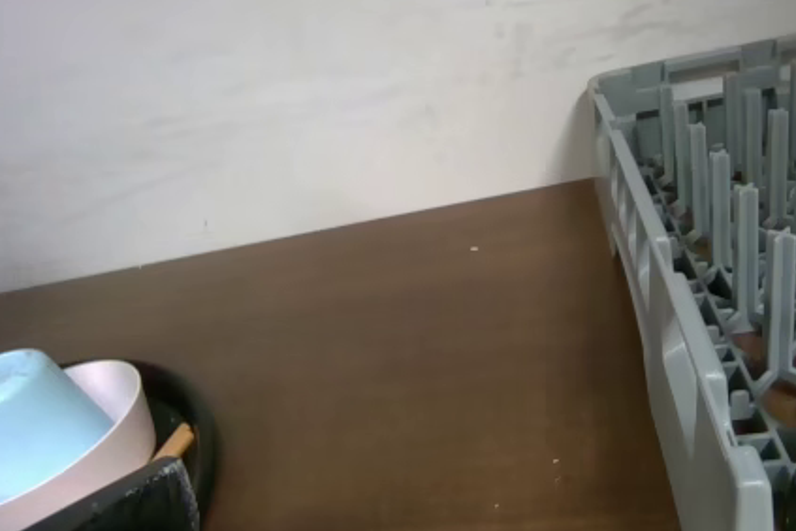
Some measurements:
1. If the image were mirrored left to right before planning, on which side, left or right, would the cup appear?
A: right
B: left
A: right
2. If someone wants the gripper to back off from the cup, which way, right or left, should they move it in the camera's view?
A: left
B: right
B: right
